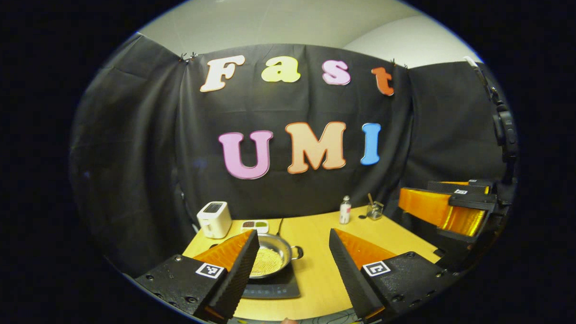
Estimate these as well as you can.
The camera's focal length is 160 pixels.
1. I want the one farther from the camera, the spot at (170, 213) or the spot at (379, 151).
The spot at (379, 151) is the more distant one.
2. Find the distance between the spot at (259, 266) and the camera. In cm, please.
40.9 cm.
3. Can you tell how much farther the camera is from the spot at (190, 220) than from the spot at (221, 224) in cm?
About 16.6 cm further away.
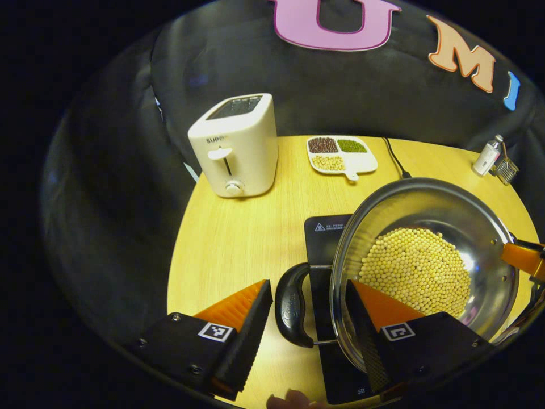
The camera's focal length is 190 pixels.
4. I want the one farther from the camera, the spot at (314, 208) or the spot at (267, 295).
The spot at (314, 208) is the more distant one.
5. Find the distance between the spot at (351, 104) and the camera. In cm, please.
35.7 cm.
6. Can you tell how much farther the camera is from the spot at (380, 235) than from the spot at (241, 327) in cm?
About 10.5 cm further away.
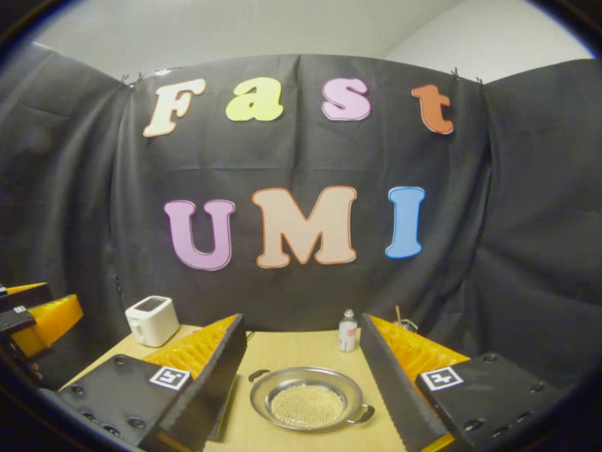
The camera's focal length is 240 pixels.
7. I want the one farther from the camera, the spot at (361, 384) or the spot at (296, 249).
The spot at (296, 249) is the more distant one.
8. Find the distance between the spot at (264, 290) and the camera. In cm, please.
84.1 cm.
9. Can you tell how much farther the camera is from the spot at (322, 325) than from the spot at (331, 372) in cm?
About 31.1 cm further away.
